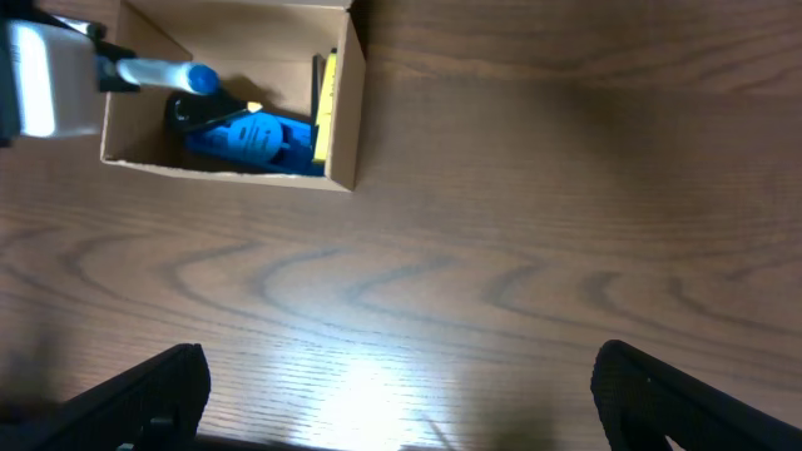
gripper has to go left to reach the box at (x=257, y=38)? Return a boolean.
true
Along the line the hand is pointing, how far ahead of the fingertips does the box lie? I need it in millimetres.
Roughly 339 millimeters.
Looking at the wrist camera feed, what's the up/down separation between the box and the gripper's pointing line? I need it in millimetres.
A correction of 72 millimeters up.
